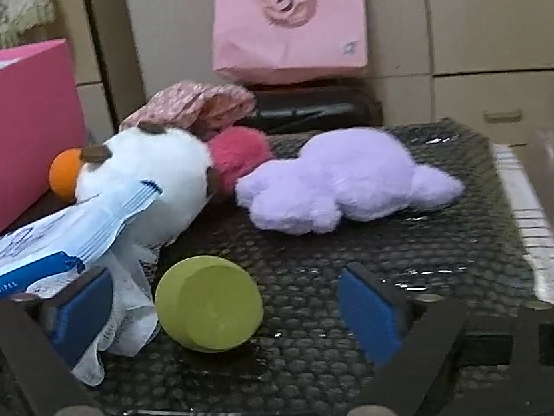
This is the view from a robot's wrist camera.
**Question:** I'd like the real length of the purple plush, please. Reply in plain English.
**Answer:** 0.105 m or so.

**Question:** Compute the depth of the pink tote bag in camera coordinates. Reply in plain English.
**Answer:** Looks like 0.961 m.

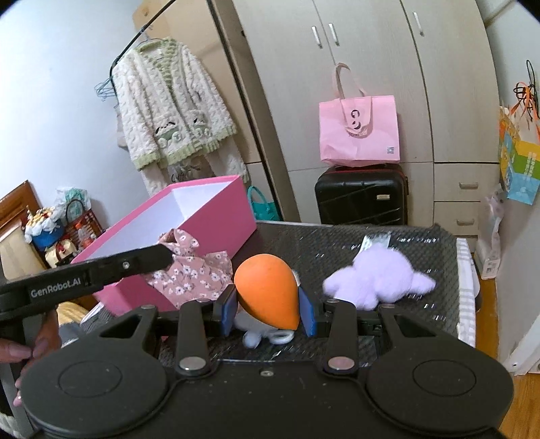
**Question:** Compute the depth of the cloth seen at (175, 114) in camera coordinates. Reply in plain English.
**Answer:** Looks like 1.014 m.

